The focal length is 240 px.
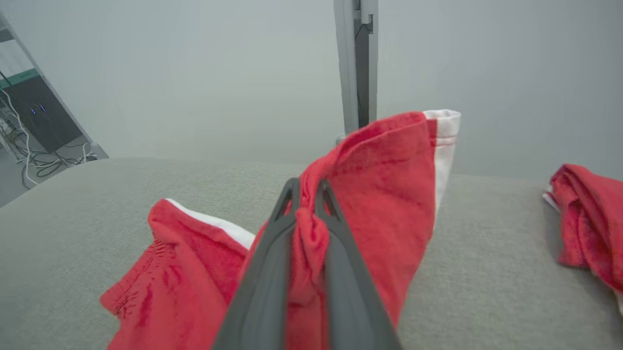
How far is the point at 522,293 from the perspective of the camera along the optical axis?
0.160 m

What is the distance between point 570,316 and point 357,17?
553mm

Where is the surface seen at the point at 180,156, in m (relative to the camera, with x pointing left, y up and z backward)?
(0.488, 0.133, -0.871)

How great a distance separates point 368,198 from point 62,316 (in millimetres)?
284

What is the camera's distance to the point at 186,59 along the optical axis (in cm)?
61.5

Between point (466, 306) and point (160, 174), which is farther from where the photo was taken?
point (160, 174)

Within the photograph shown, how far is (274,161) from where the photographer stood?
29.76 inches

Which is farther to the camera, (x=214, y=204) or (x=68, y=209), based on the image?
(x=68, y=209)

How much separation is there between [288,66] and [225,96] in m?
0.210

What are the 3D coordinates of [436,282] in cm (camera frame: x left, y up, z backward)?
(-9.3, -6.8, -17.5)

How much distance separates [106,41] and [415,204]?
0.928 meters

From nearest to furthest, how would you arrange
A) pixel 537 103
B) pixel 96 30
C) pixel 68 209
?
pixel 68 209 → pixel 537 103 → pixel 96 30

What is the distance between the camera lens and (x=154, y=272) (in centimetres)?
21.0

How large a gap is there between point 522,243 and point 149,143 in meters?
1.058

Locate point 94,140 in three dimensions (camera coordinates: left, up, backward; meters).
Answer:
(0.911, 0.214, -0.961)

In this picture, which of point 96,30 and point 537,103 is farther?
point 96,30

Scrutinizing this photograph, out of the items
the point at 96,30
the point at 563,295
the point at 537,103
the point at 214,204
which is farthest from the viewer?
the point at 96,30

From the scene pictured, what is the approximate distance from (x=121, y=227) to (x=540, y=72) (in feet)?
2.448

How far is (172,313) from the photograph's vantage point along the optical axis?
0.591 ft

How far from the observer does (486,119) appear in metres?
0.523

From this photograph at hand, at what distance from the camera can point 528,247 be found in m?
0.188

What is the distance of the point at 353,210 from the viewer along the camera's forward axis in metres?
0.124

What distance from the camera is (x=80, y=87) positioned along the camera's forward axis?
2.578ft
